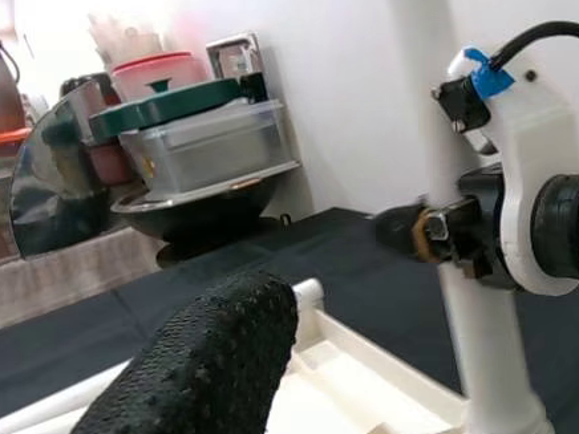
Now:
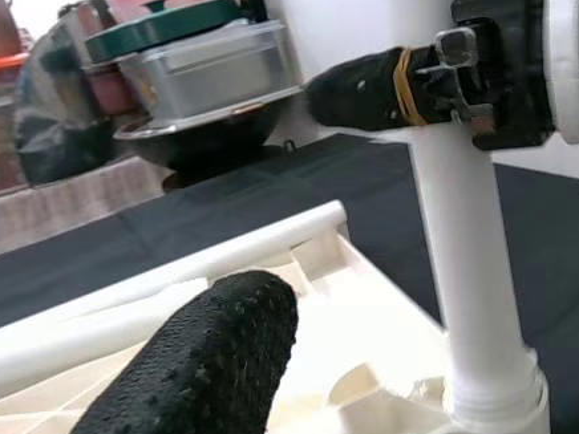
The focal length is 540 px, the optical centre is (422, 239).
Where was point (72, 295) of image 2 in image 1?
[63, 380]
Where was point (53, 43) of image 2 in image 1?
[56, 117]
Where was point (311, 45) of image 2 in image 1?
[309, 123]
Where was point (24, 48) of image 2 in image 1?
[27, 123]
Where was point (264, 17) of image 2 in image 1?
[264, 96]
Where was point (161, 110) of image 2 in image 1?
[159, 184]
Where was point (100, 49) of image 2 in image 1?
[102, 127]
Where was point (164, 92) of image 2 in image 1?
[163, 167]
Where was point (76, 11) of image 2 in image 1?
[80, 88]
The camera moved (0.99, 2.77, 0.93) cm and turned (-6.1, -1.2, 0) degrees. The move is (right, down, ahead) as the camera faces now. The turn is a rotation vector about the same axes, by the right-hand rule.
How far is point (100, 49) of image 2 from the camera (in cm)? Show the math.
In image 1: (102, 127)
Lens distortion: small
With the camera's turn undone = (102, 127) rotated by (6.1, 1.2, 0) degrees = (108, 67)
Parallax in y = 67 - 49 = 18 px
Pixels from centre = 67 - 239 = -172 px
Depth = (focal length · move down - pixels from centre · move ahead) / parallax = (540 · 2.77 - (-172) · 0.93) / 18 = (1495.8 - (-159.96)) / 18 = 1655.76 / 18 = 92.0 cm
